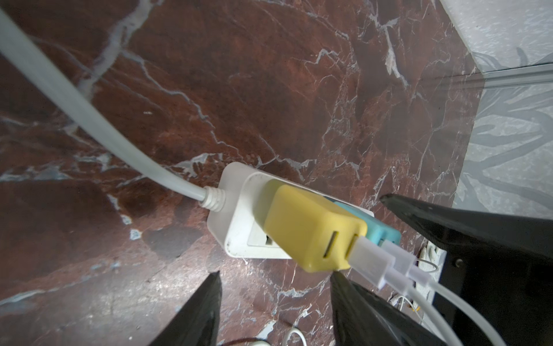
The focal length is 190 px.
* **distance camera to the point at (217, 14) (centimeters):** 11.0
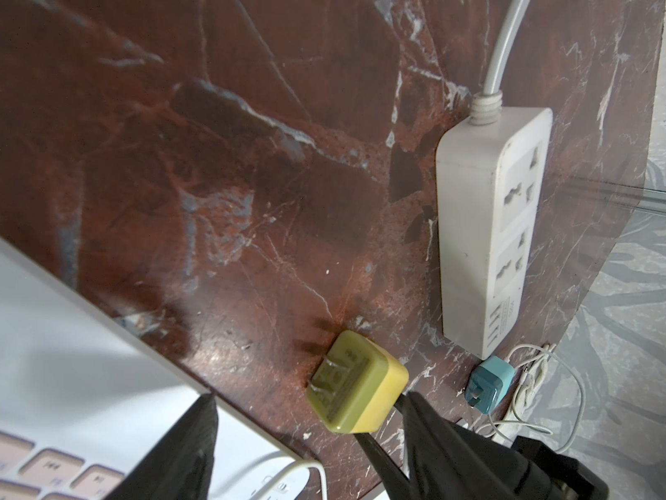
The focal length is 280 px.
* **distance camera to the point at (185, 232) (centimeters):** 8.5
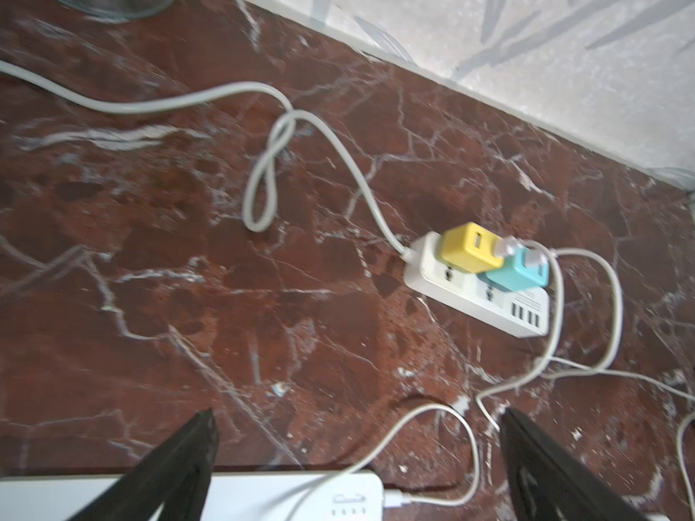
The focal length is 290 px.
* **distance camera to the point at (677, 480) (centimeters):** 34.6
